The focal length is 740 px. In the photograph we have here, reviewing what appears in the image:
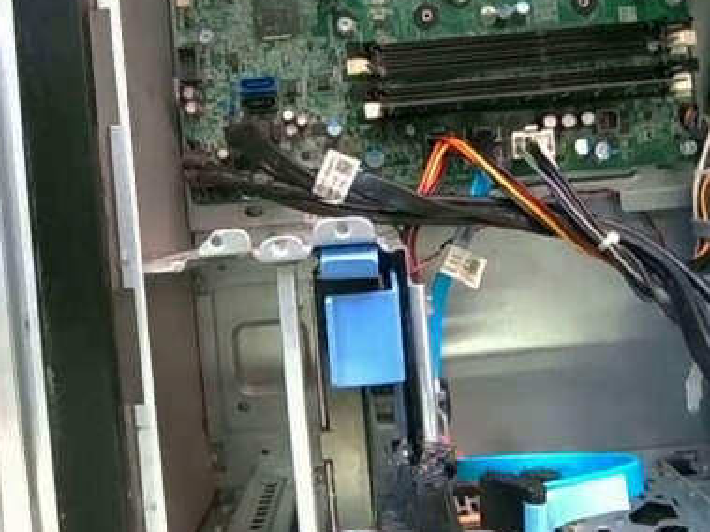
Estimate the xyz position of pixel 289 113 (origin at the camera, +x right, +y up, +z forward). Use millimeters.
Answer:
(-30, 70, 337)

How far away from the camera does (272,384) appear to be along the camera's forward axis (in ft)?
1.221

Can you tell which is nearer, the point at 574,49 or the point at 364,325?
the point at 364,325

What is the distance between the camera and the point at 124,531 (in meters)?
0.202

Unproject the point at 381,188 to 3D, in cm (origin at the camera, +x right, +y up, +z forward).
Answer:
(1.0, 3.0, 28.2)

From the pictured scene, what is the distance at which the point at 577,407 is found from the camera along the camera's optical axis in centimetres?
37.4

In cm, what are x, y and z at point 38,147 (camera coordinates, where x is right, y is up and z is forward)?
(-8.3, 3.1, 19.4)

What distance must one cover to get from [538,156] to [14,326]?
269mm

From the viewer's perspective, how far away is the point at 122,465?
0.202m

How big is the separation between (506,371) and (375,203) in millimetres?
134

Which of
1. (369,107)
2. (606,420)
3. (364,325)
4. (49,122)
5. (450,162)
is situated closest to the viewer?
(49,122)

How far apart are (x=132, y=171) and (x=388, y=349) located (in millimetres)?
87

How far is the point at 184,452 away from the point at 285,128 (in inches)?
5.87

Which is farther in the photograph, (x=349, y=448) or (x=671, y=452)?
(x=671, y=452)

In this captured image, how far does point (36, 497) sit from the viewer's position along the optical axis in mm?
383

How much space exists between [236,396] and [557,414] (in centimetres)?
15.9

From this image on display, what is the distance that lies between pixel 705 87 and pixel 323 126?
185 millimetres

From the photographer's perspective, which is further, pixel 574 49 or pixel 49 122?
pixel 574 49

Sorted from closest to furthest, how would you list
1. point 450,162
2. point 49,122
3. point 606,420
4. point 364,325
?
point 49,122 → point 364,325 → point 450,162 → point 606,420

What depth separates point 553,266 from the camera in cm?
36.8

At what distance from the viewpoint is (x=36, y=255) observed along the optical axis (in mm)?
196

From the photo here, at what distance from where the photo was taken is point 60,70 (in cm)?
19.2

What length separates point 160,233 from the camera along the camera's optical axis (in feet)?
0.969
